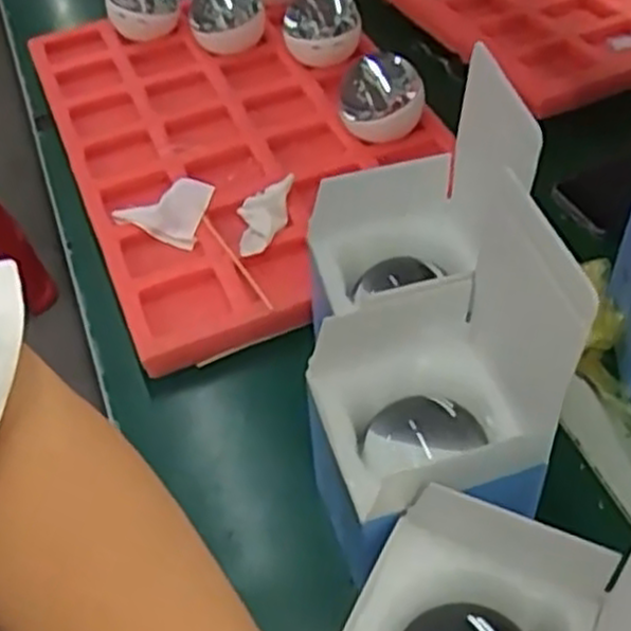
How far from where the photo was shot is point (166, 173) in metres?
0.760

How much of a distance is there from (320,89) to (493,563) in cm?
55.7

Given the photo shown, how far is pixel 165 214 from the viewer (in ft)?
2.355

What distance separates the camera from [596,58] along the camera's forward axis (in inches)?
34.14

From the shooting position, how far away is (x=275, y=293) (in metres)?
0.663

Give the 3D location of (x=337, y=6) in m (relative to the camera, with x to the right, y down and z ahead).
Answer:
(0.021, -0.297, 0.817)

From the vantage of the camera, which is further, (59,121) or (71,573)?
(59,121)

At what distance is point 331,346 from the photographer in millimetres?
467

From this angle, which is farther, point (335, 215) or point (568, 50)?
point (568, 50)

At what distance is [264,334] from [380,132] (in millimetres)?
230

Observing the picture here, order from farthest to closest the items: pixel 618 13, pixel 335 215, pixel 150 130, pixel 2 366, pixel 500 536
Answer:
pixel 618 13 > pixel 150 130 > pixel 335 215 > pixel 500 536 > pixel 2 366

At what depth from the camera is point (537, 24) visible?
2.851 ft

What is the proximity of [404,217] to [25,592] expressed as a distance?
1.157 feet

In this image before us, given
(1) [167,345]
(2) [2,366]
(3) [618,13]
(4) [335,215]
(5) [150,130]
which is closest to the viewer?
(2) [2,366]

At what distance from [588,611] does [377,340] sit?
178 millimetres

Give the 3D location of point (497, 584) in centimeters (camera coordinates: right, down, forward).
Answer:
(8.7, 13.0, 39.6)

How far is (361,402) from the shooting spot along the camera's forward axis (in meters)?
0.487

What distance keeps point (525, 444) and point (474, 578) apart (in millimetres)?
70

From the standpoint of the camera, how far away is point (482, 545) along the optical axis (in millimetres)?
395

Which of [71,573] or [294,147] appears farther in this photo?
[294,147]

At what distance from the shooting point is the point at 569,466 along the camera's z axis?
574 millimetres

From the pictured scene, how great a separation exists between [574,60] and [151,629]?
0.749 m

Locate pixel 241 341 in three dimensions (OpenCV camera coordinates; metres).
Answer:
(-0.057, 0.020, 0.643)
